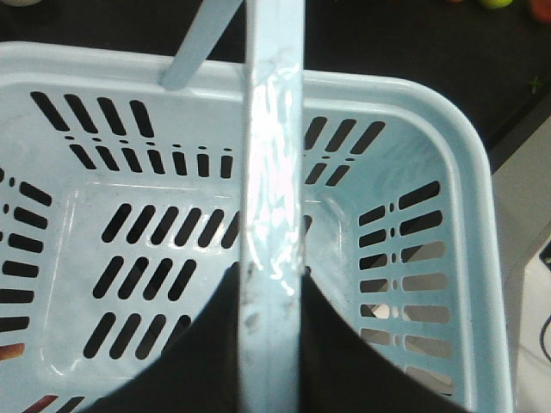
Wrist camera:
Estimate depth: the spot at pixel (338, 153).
Roughly 10.8 inches.
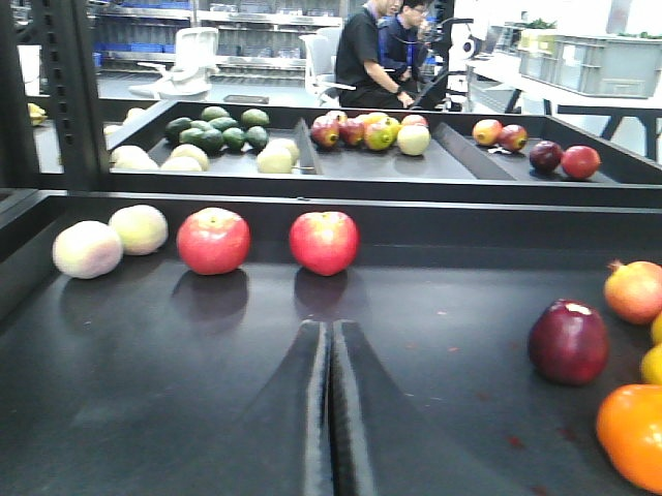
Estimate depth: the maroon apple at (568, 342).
Roughly 20.0 inches.
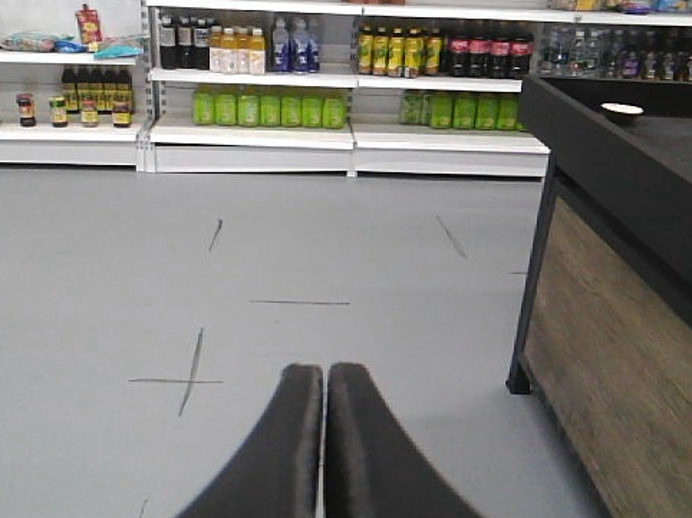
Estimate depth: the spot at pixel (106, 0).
Roughly 124.9 inches.
